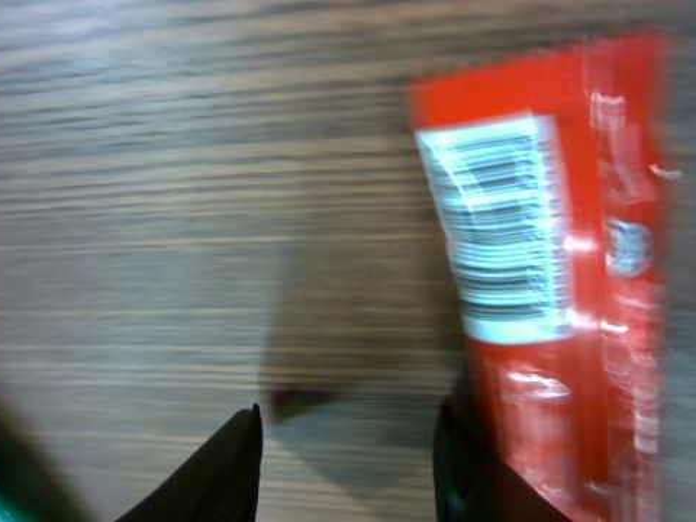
how far between the point at (605, 429) and the point at (416, 38)
Report lengths in metres. -> Around 0.071 metres, point to point.
What's the depth to the point at (605, 429) (metres)? -> Estimated at 0.080 metres.
Say which is more distant from the camera: the point at (250, 308) or the point at (416, 38). -> The point at (250, 308) is further.
The point at (554, 466) is how far from the camera (metres)? -> Maybe 0.084 metres.
Compute the depth of the point at (412, 284) in camera coordinates. Report lengths in metres. -> The depth is 0.083 metres.
what is distance between the point at (412, 284) and the point at (554, 466)
Report lengths in metres. -> ~0.042 metres
